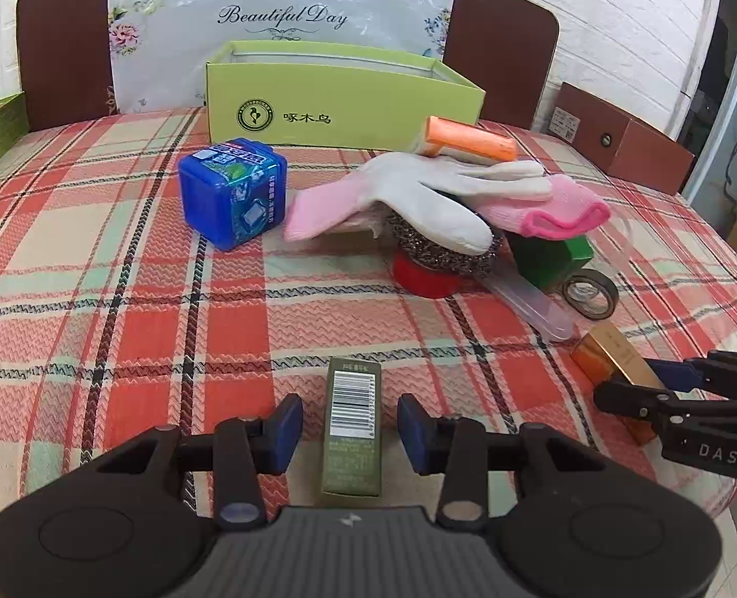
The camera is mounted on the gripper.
Give me the depth of the olive box seen at (x=354, y=427). Reply in plain English.

The olive box seen at (x=354, y=427) has a depth from the camera of 135 millimeters.

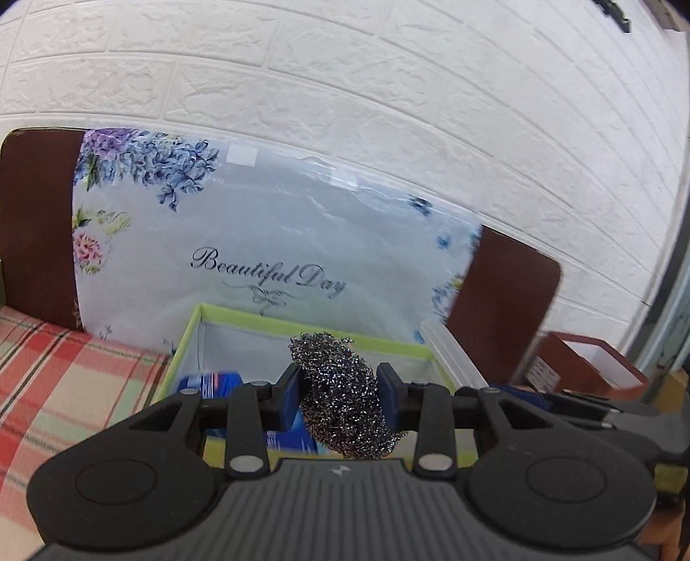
Give me the depth of the spot at pixel (x=111, y=247). Reply in plain English.

The spot at pixel (x=111, y=247) has a depth from the camera of 288 millimeters.

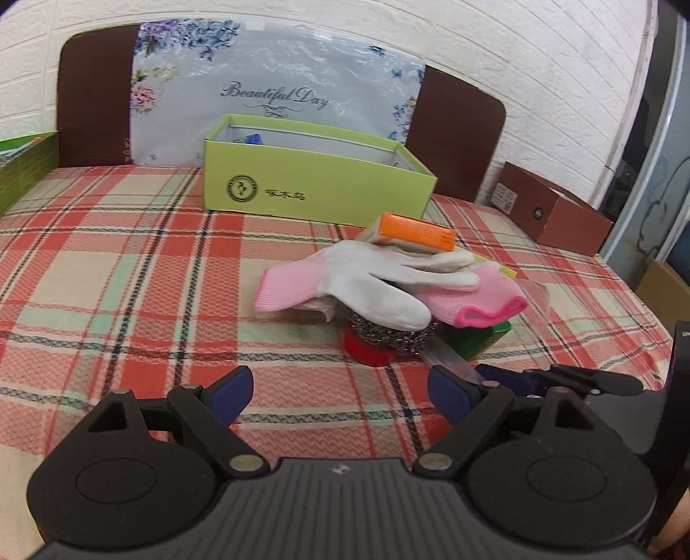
Give me the depth of the orange box seen at (x=416, y=231). Reply in plain English.

The orange box seen at (x=416, y=231) has a depth from the camera of 247 millimeters.

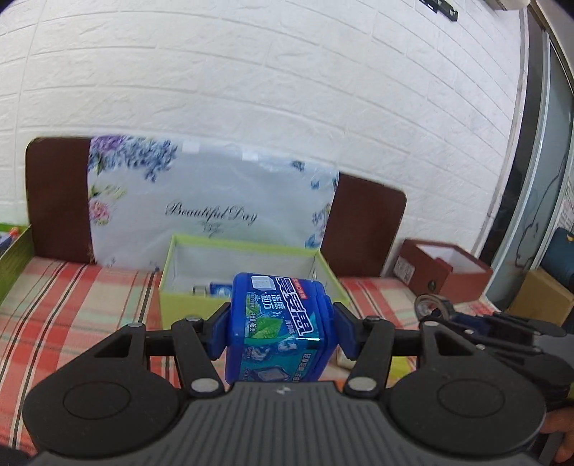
Give me the depth of the red-brown box seen at (x=445, y=276). Reply in plain English.

The red-brown box seen at (x=445, y=276) has a depth from the camera of 537 millimeters.

